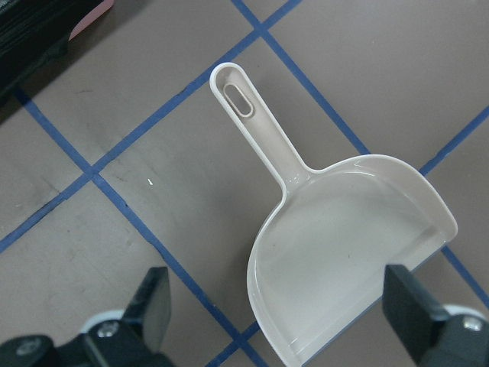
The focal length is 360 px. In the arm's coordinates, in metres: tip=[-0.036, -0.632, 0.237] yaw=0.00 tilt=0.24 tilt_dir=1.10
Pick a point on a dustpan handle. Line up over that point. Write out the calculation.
Dustpan handle: at (272, 154)
Going straight down, the gripper lands at: (242, 220)
Error right in the picture ~ 0.025 m
Error up in the picture ~ 0.067 m
Picture right, in the arm's axes = (cos(yaw), sin(yaw)) = (cos(0.00), sin(0.00)) = (1.000, 0.000)
Picture up, in the arm's axes = (-sin(yaw), cos(yaw)) = (0.000, 1.000)
Move = error right * picture right + error up * picture up = 0.025 * (1.000, 0.000) + 0.067 * (0.000, 1.000) = (0.025, 0.067) m
Goal = tip + move = (-0.036, -0.632) + (0.025, 0.067) = (-0.011, -0.565) m
Distance to move = sqrt(0.025**2 + 0.067**2) = 0.072 m
Already lined up (within 0.02 m)? 0.072 >= 0.02, so no
